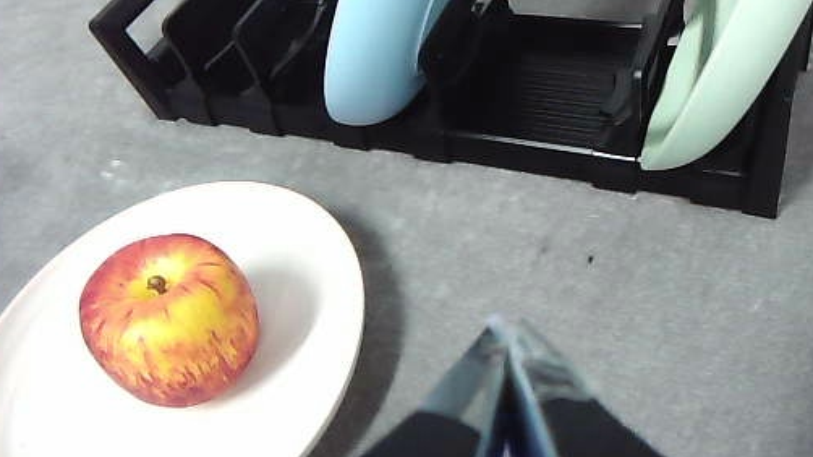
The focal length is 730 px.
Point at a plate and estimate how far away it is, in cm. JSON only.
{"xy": [72, 444], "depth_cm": 34.3}
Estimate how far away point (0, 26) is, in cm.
62.1
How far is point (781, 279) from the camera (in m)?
0.33
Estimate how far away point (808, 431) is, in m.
0.29
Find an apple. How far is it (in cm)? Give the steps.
Pixel: (166, 310)
Edge pixels: (110, 258), (232, 380)
Size in the image = √((232 − 110)² + (380 − 258)²) = 173 px
Real size ≈ 7.8 cm
Distance from the camera = focal length × real size / size in the image = 730 × 7.8 / 173 = 32.9 cm
